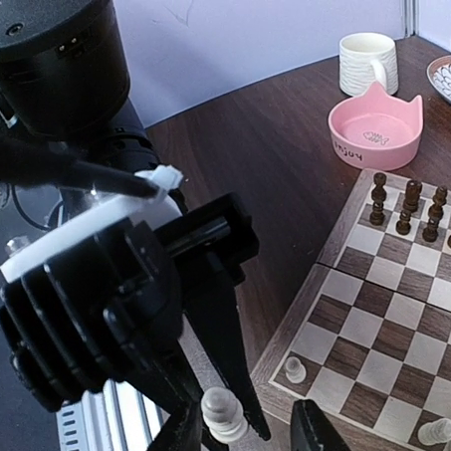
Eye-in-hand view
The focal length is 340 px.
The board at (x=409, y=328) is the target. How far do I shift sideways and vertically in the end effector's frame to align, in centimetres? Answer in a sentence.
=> The sideways and vertical offset from the gripper's axis to the board at (x=409, y=328) is 14.1 centimetres right and 8.7 centimetres down.
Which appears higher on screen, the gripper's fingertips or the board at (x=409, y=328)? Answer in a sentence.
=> The board at (x=409, y=328) is higher in the photo.
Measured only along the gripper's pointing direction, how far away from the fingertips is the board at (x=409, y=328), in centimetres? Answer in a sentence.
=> Along the tool axis, the board at (x=409, y=328) sits beyond the tool tip by 14.1 centimetres.
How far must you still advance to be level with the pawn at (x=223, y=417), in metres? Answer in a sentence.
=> The approach depth from the fingertips to the pawn at (x=223, y=417) is about 0.010 metres.
